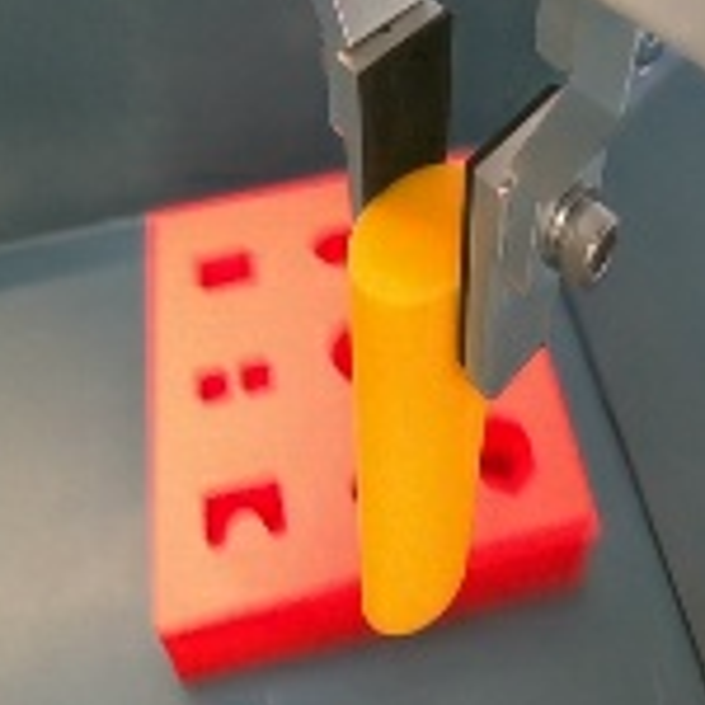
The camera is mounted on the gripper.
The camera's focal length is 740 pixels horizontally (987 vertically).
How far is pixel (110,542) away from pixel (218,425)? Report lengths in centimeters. Roughly 9.0cm.
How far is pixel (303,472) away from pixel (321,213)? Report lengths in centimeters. Roughly 15.3cm.
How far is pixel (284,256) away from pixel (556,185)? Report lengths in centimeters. Roughly 37.3cm.
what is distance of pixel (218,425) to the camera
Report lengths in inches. I'd say 16.4in.
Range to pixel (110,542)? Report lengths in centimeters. The camera is 44.0cm from pixel (110,542).
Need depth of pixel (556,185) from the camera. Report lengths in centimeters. Maybe 11.5cm.
